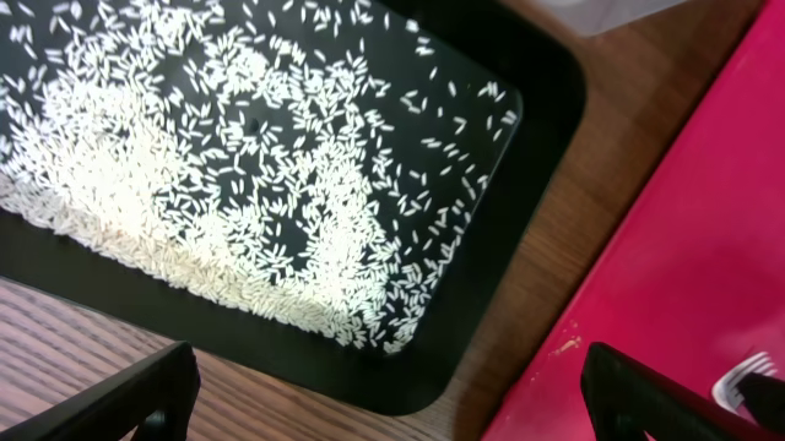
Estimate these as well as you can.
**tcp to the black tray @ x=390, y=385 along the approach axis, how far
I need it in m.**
0.074

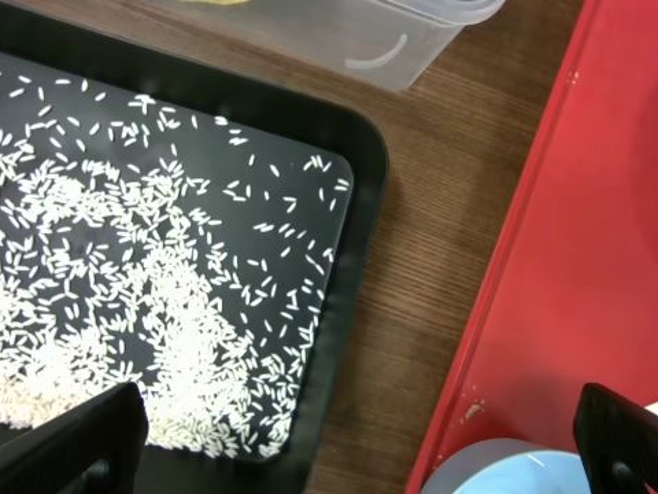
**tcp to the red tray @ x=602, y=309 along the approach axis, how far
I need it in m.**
0.145

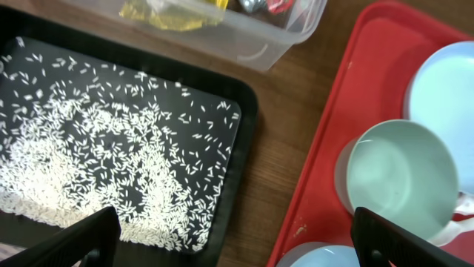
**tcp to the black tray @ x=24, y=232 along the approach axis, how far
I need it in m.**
0.077

